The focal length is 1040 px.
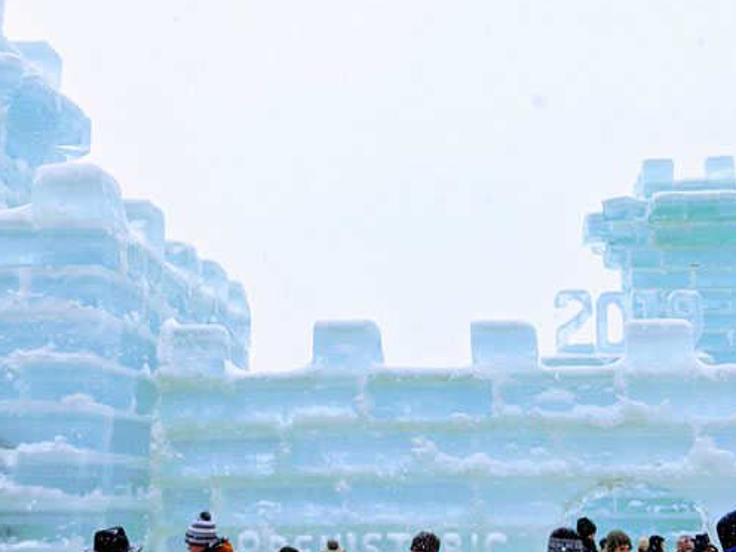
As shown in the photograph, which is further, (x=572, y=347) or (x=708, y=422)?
(x=572, y=347)

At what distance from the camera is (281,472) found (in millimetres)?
9986

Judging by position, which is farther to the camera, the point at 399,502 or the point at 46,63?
the point at 46,63

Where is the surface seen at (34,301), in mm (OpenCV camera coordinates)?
(-2980, 242, 9559)

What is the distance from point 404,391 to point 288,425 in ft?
3.85

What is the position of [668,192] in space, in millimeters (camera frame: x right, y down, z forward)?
(6140, -1713, 20846)

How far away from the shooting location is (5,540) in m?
9.03

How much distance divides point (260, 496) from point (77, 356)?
217cm

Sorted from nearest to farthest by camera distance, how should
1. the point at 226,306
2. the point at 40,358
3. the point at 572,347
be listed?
the point at 40,358 → the point at 226,306 → the point at 572,347

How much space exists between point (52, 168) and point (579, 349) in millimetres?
13873

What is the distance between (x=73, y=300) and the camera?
9.51m

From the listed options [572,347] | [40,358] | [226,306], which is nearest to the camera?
[40,358]

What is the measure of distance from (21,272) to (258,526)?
3.19 m

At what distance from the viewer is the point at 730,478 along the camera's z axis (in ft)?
30.7

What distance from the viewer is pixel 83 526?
9063 millimetres

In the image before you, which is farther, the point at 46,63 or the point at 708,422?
the point at 46,63

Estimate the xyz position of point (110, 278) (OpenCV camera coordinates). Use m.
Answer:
(-2.34, 0.03, 9.68)

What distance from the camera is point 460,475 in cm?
971

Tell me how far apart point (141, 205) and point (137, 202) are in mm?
56

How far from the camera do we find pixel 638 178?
22093 mm

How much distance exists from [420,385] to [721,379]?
9.42 feet

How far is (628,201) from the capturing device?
21116mm

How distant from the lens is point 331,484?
9890 millimetres
